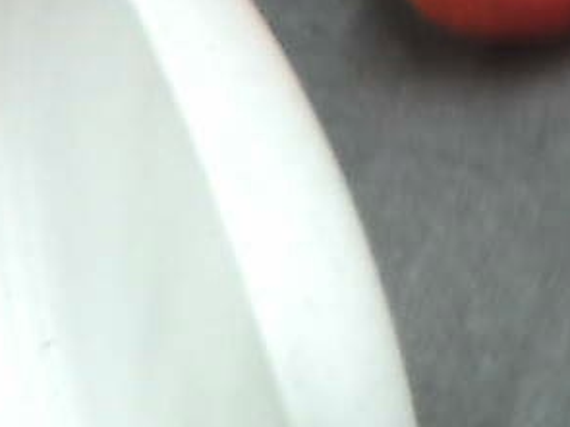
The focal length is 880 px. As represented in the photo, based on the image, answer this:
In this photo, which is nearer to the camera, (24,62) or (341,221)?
(341,221)

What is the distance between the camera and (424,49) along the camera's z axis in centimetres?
28.2

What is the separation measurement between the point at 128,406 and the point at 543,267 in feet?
0.38

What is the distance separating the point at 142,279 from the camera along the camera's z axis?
191mm

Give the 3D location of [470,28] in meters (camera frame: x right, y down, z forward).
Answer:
(0.051, -0.051, 0.241)

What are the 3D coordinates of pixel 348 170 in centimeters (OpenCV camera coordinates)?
(2.0, -1.3, 27.6)

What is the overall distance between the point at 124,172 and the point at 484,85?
128mm

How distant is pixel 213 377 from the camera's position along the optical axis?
0.17 m

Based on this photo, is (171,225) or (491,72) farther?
(491,72)

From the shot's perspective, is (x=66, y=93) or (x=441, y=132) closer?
(x=66, y=93)

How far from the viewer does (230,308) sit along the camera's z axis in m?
0.16

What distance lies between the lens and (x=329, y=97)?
290mm

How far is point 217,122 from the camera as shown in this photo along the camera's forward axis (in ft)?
0.26

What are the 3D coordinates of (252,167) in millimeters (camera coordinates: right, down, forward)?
(-3, -4, 79)

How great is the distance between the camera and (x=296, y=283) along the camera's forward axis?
76mm

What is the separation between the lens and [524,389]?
0.22m

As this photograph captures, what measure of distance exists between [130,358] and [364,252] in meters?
0.13

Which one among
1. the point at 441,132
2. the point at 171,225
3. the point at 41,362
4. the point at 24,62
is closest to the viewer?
the point at 171,225

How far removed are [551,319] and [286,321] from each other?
17.1 cm

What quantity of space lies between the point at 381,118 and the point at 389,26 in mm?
34

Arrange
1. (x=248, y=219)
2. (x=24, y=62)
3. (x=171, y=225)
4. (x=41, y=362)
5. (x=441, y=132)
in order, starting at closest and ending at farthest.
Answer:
(x=248, y=219) → (x=171, y=225) → (x=24, y=62) → (x=41, y=362) → (x=441, y=132)

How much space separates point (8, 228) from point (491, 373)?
5.09 inches

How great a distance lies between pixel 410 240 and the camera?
25.7 centimetres
